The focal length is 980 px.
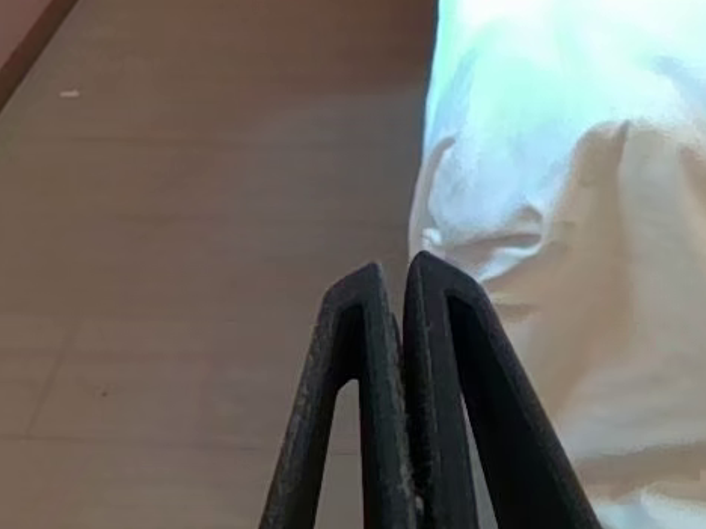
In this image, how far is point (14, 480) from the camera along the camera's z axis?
0.951m

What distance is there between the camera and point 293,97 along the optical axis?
154.9 cm

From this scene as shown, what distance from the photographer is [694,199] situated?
42.8cm

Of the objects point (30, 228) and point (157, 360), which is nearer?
point (157, 360)

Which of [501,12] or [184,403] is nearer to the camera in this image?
[501,12]

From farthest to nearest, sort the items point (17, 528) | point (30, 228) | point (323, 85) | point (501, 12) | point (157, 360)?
point (323, 85), point (30, 228), point (157, 360), point (17, 528), point (501, 12)

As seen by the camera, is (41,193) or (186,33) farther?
(186,33)

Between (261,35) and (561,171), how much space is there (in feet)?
4.481

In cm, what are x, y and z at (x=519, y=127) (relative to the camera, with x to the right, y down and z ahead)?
(7.6, -6.0, 44.5)

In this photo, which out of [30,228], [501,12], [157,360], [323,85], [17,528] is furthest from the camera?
[323,85]

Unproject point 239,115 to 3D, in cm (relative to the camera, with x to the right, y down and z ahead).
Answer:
(-16.4, -22.4, 151.1)

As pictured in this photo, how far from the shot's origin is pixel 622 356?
1.548ft

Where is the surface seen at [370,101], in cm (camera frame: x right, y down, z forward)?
(3.4, -24.5, 152.6)

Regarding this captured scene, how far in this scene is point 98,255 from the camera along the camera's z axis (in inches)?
48.79

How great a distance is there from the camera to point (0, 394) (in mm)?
1044

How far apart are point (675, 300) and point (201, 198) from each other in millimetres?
956

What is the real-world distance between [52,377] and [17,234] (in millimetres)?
288

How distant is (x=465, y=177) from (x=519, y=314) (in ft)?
0.229

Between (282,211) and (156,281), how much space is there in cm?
20.3

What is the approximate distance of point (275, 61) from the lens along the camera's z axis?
1.643 metres

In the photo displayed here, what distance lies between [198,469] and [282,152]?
589 mm

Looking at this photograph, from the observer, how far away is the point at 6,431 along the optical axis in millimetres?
1000

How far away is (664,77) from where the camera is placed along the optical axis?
43.0cm
